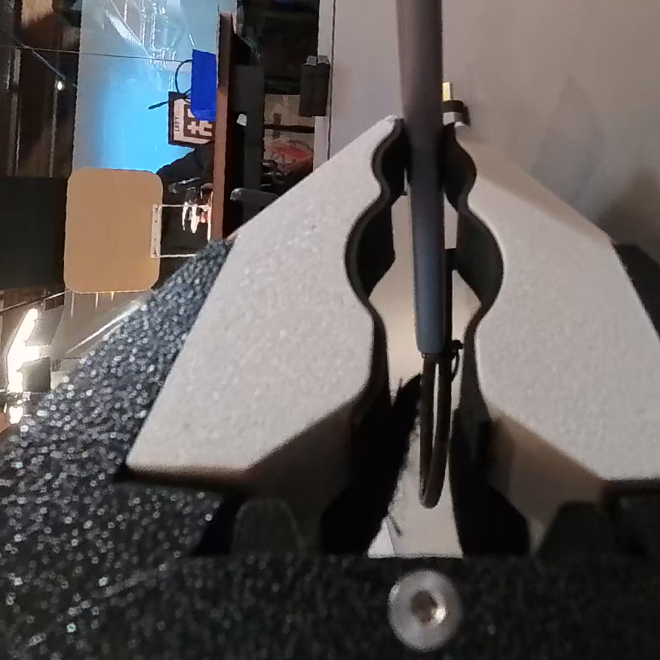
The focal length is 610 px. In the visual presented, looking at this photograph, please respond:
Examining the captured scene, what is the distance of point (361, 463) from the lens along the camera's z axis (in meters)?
0.081

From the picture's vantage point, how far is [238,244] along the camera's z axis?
3.80 inches

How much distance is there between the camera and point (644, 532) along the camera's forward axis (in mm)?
61

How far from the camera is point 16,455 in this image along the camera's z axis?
75 mm

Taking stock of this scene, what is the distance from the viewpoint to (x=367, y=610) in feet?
0.185

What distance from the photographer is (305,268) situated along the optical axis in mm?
92

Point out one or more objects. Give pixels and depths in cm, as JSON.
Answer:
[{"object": "slim grey hub", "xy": [420, 90], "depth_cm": 11.2}]

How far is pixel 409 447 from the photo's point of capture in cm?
26.8

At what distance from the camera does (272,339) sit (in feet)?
0.272
